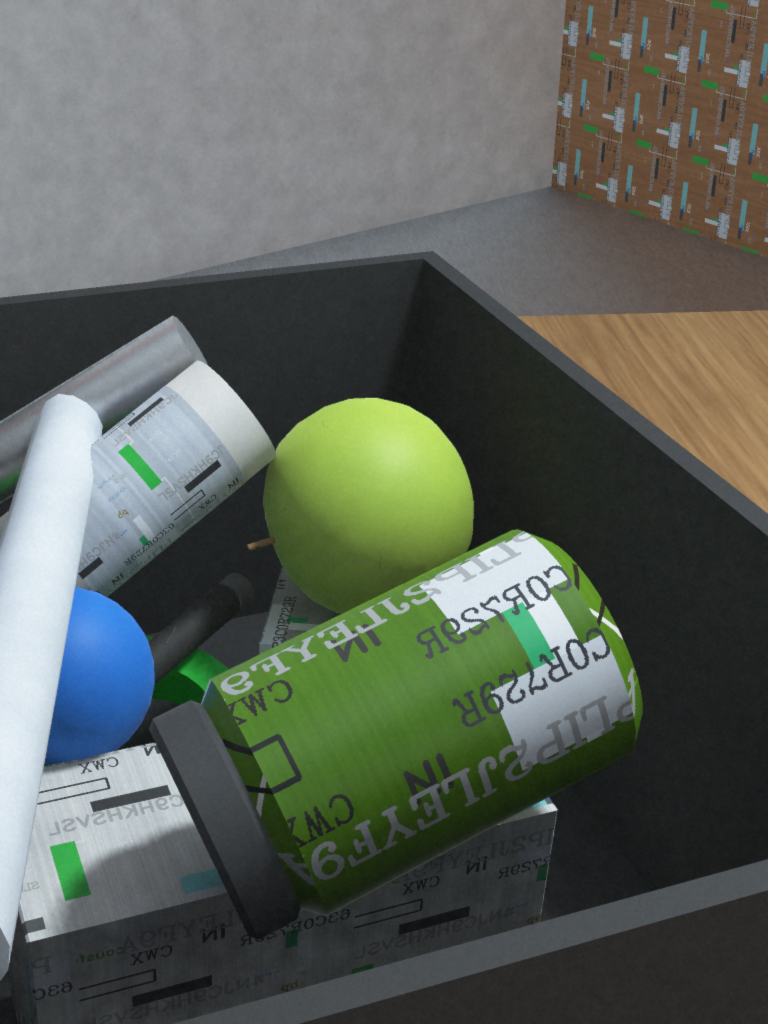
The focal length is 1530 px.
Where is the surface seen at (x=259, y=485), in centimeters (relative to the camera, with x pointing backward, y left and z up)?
(-69.0, 5.6, 1.2)

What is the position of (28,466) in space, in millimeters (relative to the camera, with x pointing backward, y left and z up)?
(-514, 120, 15)

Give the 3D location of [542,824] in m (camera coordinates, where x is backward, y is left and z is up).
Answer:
(-0.460, -0.048, -0.094)

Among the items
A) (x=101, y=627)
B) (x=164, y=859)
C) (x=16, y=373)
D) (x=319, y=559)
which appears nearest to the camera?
(x=164, y=859)

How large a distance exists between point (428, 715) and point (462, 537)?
0.181 meters

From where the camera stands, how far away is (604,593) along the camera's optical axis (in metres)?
0.559

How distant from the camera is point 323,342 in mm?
669

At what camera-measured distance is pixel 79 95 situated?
9.660ft

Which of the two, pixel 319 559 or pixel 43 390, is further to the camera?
pixel 43 390

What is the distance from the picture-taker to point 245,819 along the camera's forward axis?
0.373 metres

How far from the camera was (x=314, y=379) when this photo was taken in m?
0.676

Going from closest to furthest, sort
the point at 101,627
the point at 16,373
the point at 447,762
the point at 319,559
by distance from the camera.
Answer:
the point at 447,762 → the point at 101,627 → the point at 319,559 → the point at 16,373

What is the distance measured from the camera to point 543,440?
1.924 feet

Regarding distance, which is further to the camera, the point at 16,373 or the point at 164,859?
the point at 16,373

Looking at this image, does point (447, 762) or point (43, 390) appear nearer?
point (447, 762)

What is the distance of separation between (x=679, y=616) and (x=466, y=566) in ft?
0.428

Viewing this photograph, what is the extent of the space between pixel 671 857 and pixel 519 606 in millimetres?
192

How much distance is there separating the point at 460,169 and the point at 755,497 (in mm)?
2944

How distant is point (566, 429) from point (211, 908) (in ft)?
0.758

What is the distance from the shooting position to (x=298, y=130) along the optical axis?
3.316 metres

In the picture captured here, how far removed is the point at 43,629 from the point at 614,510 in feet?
0.737

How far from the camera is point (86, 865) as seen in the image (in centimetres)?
43.0

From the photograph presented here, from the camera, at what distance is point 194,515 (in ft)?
1.791
